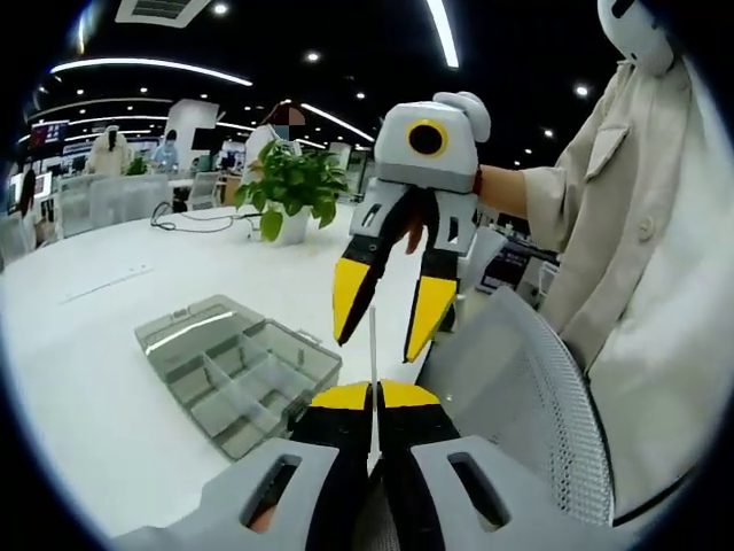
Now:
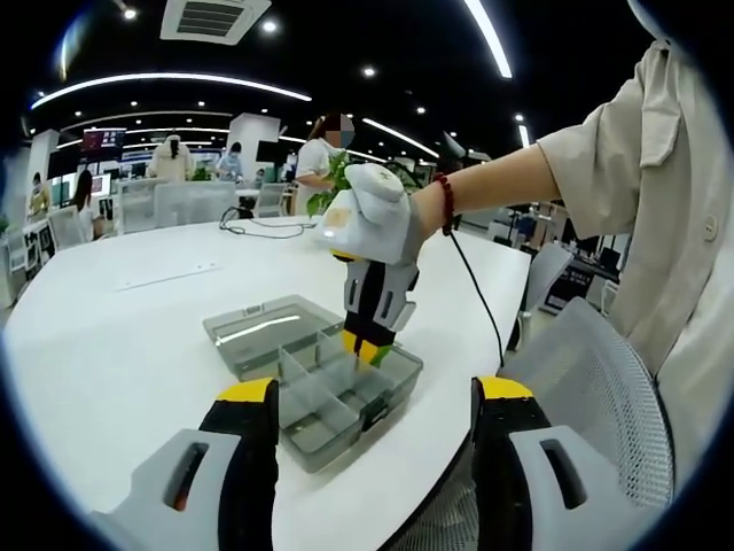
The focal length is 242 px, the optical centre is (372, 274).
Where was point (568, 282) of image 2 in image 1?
[504, 263]
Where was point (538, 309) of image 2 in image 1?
[474, 290]
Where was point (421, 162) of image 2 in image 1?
[357, 147]
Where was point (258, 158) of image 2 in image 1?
[194, 146]
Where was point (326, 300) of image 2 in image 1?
[248, 297]
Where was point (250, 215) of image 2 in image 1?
[184, 207]
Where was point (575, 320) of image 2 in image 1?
[503, 311]
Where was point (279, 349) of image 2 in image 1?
[202, 355]
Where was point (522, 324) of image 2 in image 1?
[456, 306]
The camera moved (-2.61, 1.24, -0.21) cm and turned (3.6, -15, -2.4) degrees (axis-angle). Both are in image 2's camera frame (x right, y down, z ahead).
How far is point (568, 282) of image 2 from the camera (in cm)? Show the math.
Match in image 1: (504, 263)
Lens distortion: too large to triangulate
Estimated depth ≈ 221.0 cm
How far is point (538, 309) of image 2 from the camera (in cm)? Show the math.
Match in image 1: (474, 290)
Lens distortion: too large to triangulate
Estimated depth ≈ 254.2 cm
